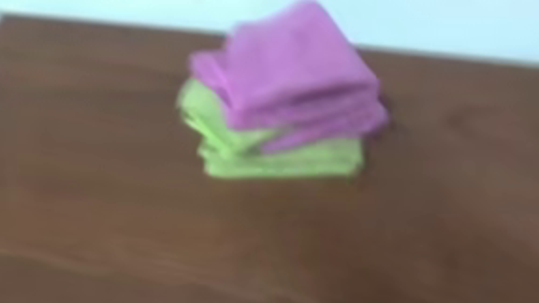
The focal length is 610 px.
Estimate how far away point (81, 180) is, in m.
0.659
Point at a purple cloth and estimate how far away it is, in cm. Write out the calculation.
Position in the image: (291, 81)
Endpoints: (228, 125), (354, 49)
Apparent size = √((354 − 228)² + (125 − 49)²) = 147 px
Actual size ≈ 14.4 cm
Depth = focal length × actual size / apparent size = 610 × 14.4 / 147 = 59.8 cm
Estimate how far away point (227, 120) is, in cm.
56.3
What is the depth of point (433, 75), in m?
0.705
